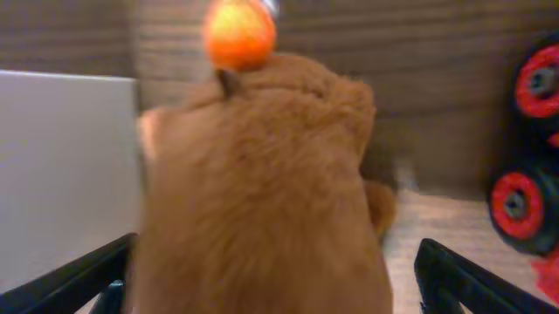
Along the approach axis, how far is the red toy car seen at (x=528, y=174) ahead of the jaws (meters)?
0.011 m along the approach axis.
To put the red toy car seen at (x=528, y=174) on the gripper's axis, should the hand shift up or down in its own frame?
Move up.
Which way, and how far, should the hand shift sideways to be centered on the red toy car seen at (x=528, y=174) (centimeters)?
About 8.4 cm to the right.
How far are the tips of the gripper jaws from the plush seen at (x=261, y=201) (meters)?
I estimate 0.024 m.
